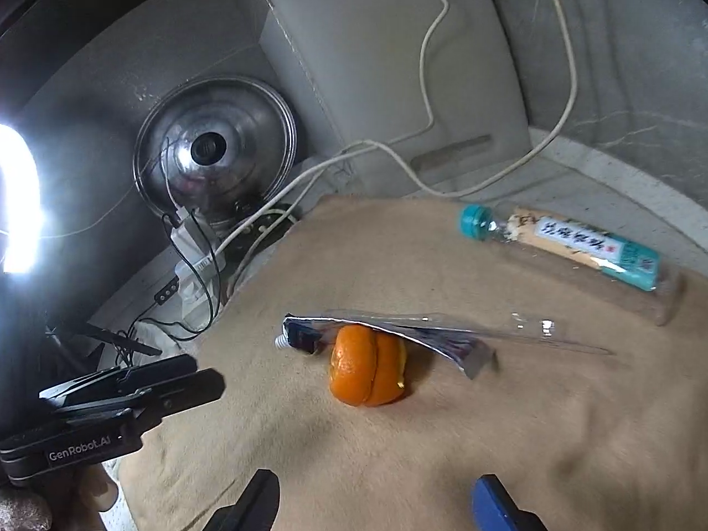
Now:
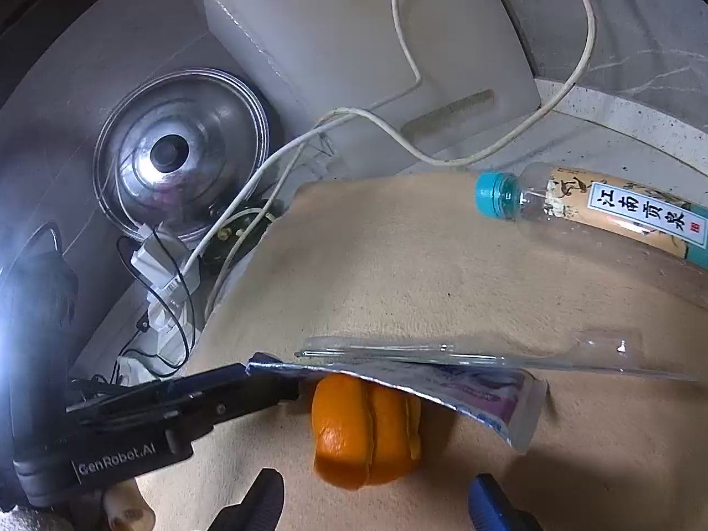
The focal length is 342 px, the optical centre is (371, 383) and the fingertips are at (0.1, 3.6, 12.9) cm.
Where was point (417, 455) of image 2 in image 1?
[401, 382]
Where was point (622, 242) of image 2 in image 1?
[558, 259]
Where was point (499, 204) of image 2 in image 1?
[476, 228]
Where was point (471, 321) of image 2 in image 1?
[446, 308]
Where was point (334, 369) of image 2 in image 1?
[352, 321]
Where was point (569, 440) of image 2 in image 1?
[508, 384]
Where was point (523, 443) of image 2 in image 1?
[475, 382]
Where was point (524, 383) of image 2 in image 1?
[477, 345]
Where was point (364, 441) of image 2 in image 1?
[369, 370]
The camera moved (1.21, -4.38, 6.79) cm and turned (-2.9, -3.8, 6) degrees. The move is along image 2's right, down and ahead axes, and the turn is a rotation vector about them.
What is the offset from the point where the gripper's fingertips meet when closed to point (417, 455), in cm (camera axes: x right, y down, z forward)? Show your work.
In image 1: (401, 382)
Lens distortion: small
With the camera's turn undone = (401, 382) rotated by (2.9, 3.8, -6) degrees = (423, 360)
Parallax in y = 360 - 455 = -95 px
Pixels from centre = 360 - 383 = -23 px
Depth = (focal length * move down - pixels from centre * move ahead) / parallax = (342 * (-4.38) - (-23) * 6.79) / (-95) = (-1497.96 - (-156.17)) / (-95) = -1341.79 / (-95) = 14.1 cm
Right of the camera = (x - centre x) * depth / focal length = (417 - 371) * 14.1 / 342 = 1.9 cm
Down from the camera = (y - centre y) * depth / focal length = (455 - 383) * 14.1 / 342 = 3.0 cm
From the fingertips = (right, down, depth) - fingertips = (1.9, 3.0, 14.1) - (0.1, 3.6, 12.9) = (1.8, -0.6, 1.2) cm
Between the fingers? maybe
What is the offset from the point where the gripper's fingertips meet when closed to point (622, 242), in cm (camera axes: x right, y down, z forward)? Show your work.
In image 1: (558, 259)
Lens distortion: too large to triangulate
Depth by eye ≈ 12.6 cm
Right of the camera ≈ 12.6 cm
Down from the camera ≈ -7.1 cm
From the fingertips = (right, down, depth) - fingertips = (12.6, -7.1, 12.6) - (0.1, 3.6, 12.9) = (12.5, -10.7, -0.3) cm
Between the fingers? no
